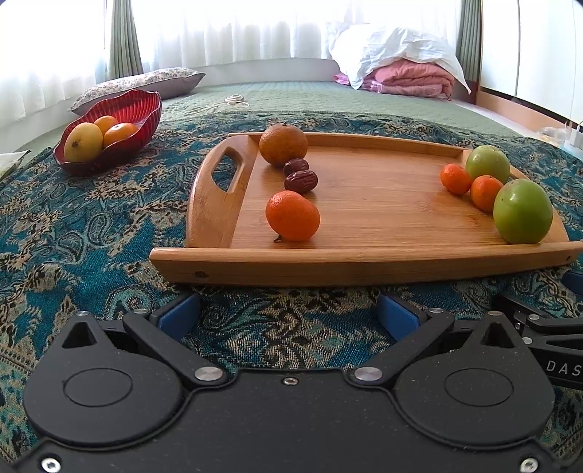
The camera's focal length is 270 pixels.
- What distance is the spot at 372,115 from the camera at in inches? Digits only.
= 22.9
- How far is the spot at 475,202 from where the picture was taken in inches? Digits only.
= 8.9
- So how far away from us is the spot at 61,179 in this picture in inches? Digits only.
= 12.4
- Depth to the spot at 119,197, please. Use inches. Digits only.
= 10.3
